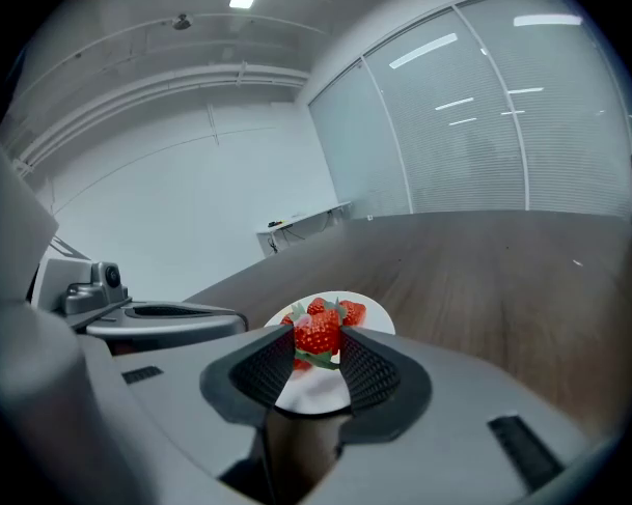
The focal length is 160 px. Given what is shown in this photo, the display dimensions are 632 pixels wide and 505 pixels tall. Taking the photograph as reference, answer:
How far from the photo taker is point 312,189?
212.9 cm

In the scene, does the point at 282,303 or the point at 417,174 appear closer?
the point at 282,303

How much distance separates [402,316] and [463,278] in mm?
112

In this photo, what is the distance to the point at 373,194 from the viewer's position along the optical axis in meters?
1.706

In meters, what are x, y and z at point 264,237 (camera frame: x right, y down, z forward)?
(-0.651, -0.182, 1.909)

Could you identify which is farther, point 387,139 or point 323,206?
point 323,206

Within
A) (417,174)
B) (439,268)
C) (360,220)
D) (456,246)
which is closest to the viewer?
(439,268)

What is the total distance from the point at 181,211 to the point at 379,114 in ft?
7.582

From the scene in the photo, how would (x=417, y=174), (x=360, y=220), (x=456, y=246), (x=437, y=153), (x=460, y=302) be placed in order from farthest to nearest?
(x=417, y=174) > (x=437, y=153) > (x=360, y=220) > (x=456, y=246) > (x=460, y=302)

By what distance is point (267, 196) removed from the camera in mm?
1864

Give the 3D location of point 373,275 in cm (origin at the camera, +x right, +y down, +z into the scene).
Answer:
(9.8, 3.9, 25.8)

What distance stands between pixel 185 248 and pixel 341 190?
2.081 m

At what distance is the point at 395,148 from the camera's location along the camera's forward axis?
1250mm

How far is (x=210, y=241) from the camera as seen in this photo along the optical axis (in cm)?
160.3

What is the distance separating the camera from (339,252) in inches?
16.01

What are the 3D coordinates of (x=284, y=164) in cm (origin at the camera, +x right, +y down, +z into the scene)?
(-41.7, -117.3, 190.5)

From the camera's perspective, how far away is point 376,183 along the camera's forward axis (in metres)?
1.607

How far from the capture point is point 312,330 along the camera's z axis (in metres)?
0.102

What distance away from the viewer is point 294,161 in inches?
76.89

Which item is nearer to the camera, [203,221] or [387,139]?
[387,139]

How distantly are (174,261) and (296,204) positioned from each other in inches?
64.67

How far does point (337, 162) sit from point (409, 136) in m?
0.977

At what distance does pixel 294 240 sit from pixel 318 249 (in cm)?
142.5
